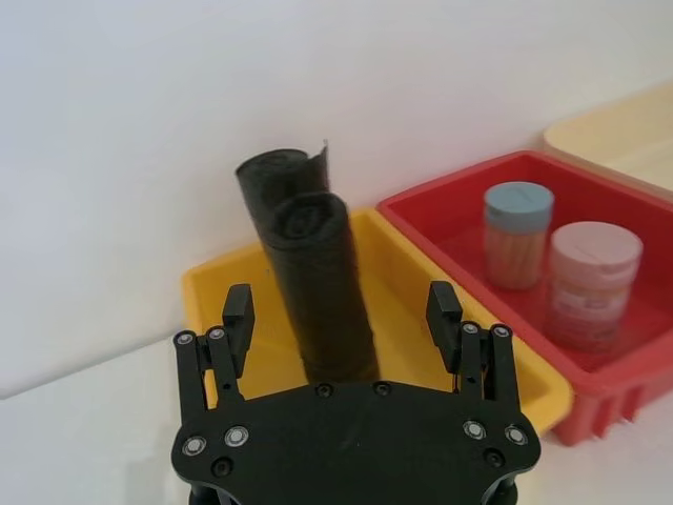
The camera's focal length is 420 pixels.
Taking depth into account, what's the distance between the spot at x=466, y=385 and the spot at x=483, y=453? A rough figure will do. They're about 4 cm apart.
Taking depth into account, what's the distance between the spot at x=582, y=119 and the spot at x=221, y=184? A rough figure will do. They're about 46 cm apart.
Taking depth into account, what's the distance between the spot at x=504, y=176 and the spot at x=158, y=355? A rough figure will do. They're about 42 cm apart.
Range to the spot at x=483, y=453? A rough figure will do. Roughly 10 cm.
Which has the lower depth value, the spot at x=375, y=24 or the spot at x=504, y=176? The nearer one is the spot at x=375, y=24.
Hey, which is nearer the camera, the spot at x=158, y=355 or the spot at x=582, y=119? It's the spot at x=158, y=355.
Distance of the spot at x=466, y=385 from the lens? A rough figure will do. Approximately 13 cm.
